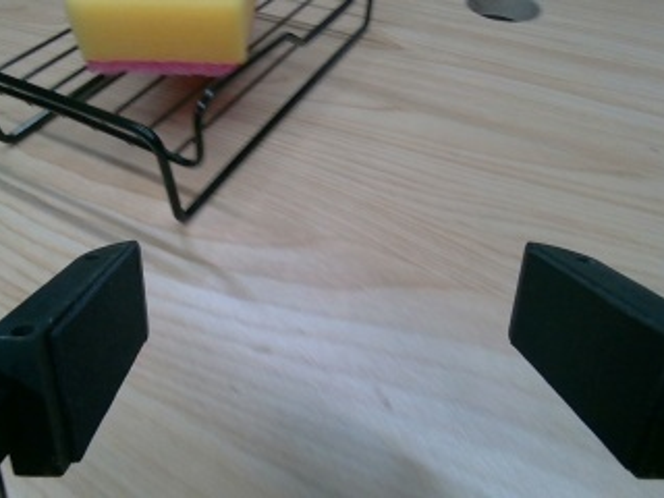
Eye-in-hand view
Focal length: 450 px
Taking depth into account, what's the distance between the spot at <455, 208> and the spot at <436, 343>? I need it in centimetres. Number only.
6.6
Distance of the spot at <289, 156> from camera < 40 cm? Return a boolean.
true
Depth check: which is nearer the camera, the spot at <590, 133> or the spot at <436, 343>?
spot at <436, 343>
